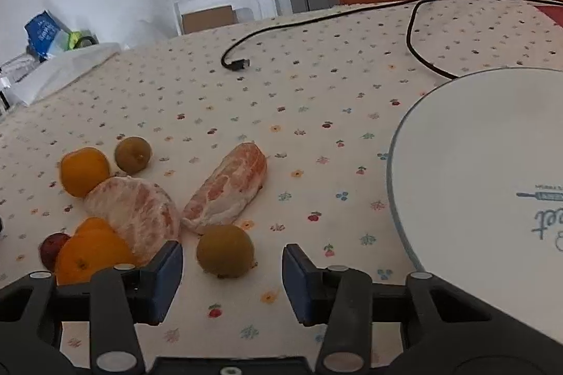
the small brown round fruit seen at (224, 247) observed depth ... 18.1 cm
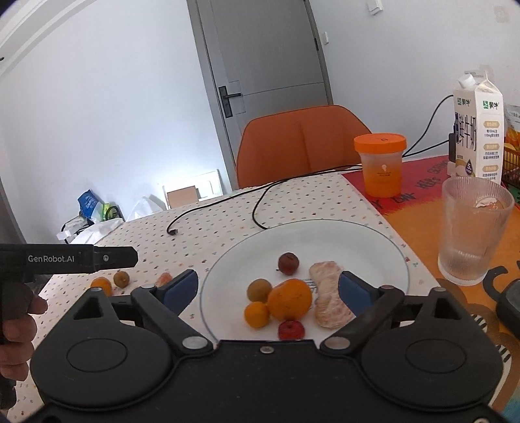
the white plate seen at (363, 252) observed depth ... 26.2 cm
